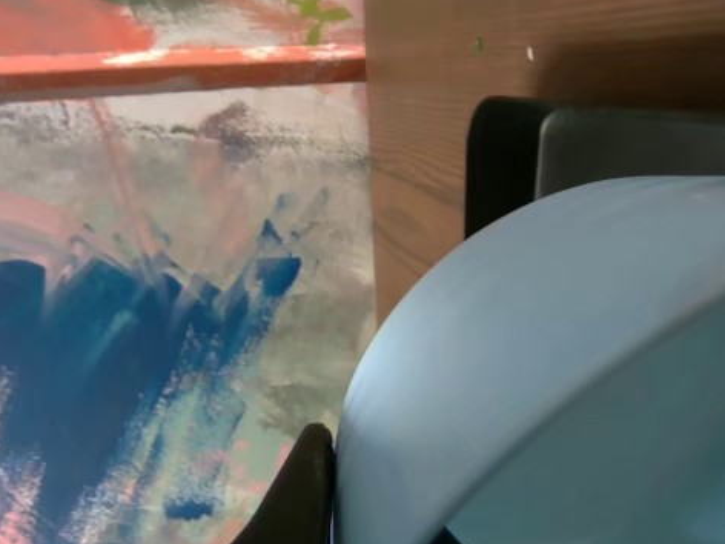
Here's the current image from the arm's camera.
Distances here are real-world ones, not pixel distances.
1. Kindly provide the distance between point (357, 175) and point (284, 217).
Approximately 95 millimetres.
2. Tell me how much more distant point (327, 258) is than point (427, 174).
Approximately 170 millimetres.
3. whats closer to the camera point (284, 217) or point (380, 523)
Point (380, 523).
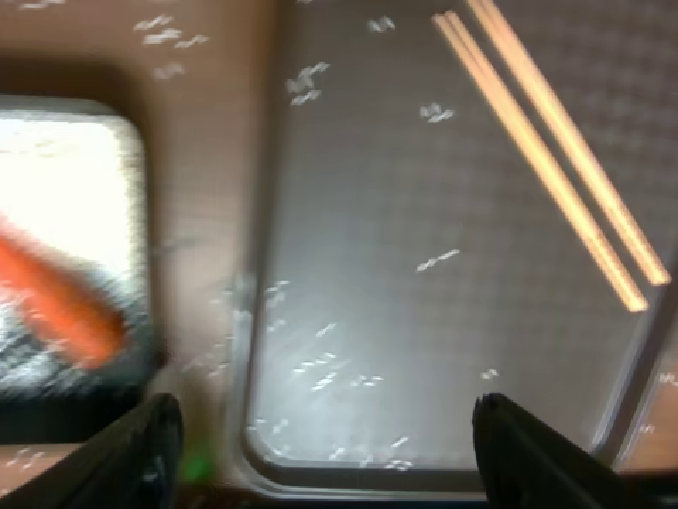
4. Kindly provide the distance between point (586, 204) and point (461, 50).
Approximately 128 millimetres.
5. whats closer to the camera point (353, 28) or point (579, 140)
Point (353, 28).
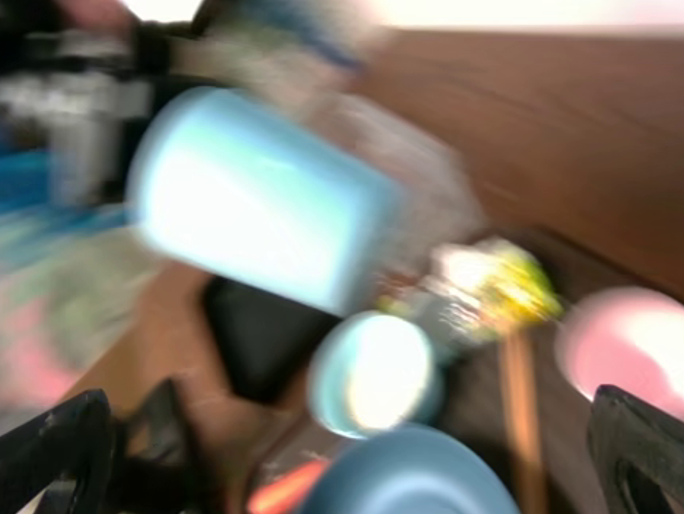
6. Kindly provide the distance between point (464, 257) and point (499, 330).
Approximately 86 millimetres.
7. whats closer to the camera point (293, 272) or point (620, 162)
Point (293, 272).
